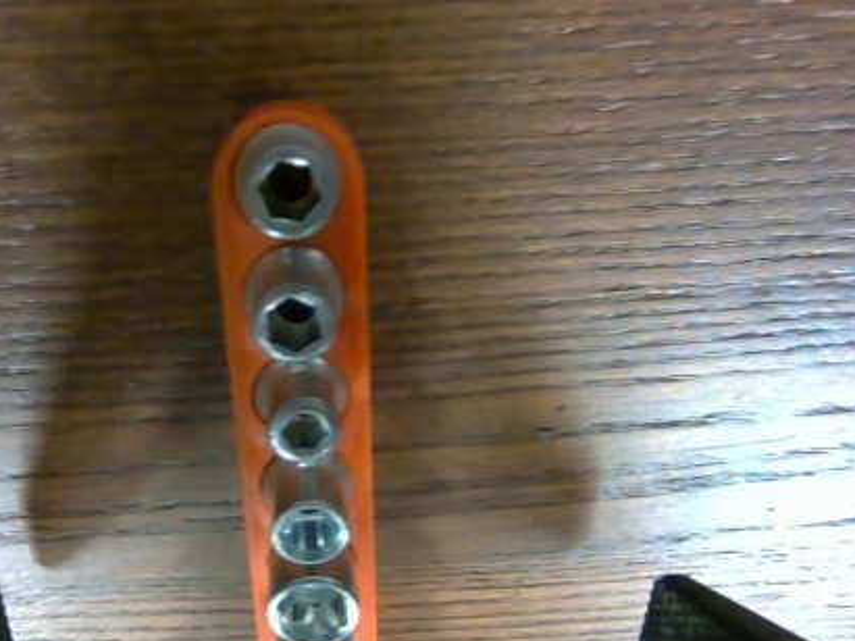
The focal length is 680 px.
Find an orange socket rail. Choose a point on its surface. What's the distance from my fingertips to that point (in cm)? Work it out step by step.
Where the fingertips would meet: pixel (324, 615), depth ≈ 9.5 cm
Orange socket rail: pixel (290, 177), depth ≈ 6.4 cm
Forward = object depth - fingertip depth = 6.4 - 9.5 = -3.1 cm
Right of the fingertips ≈ -0.3 cm
Down from the fingertips ≈ -5.3 cm
Distance = √(forward² + right² + down²) = √((-3.1)² + (-0.3)² + (-5.3)²) = 6.1 cm
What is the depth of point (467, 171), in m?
0.08
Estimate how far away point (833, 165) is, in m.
0.08
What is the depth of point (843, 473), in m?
0.10
